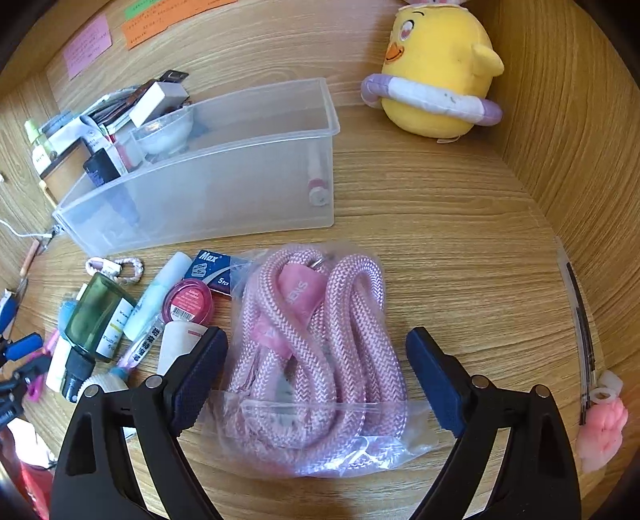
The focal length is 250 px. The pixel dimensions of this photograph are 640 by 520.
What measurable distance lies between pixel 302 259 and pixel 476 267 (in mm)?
113

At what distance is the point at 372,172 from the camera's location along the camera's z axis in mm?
208

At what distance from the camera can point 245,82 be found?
0.29 meters

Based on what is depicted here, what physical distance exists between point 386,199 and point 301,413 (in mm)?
161

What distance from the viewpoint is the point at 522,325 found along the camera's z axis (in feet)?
0.36

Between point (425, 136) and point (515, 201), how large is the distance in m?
0.14

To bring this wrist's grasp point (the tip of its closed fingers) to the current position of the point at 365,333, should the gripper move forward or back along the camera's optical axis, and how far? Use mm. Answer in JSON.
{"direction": "back", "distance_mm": 27}

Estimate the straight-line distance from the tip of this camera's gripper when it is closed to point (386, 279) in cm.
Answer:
5.1

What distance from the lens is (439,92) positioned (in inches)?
5.96

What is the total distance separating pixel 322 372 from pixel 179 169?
0.434 feet

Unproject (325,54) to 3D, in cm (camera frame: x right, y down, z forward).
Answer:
(1.5, -30.2, 25.7)

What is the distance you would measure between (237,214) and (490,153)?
0.29 m

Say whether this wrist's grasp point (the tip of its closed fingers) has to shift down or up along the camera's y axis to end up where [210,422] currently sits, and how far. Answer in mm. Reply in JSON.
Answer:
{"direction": "down", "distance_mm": 37}

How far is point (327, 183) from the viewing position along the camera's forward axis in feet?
0.46

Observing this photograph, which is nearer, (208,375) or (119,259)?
(208,375)

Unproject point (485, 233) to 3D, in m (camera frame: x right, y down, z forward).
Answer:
(0.128, -0.024, 0.153)

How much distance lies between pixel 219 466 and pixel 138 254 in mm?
185

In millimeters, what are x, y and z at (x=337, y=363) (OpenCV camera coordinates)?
(9, 39, 94)

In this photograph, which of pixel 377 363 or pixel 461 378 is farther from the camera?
pixel 377 363

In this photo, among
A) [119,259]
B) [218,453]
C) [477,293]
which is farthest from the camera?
[119,259]

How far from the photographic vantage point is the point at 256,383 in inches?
3.70

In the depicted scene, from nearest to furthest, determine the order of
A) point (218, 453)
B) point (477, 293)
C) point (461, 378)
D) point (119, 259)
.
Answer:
point (461, 378) < point (218, 453) < point (477, 293) < point (119, 259)

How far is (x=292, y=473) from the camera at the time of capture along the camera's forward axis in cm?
7.4

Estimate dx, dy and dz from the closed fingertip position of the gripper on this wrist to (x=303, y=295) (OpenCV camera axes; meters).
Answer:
(-0.006, -0.023, -0.017)

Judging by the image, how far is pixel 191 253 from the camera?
0.570ft

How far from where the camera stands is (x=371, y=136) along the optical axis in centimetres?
25.4
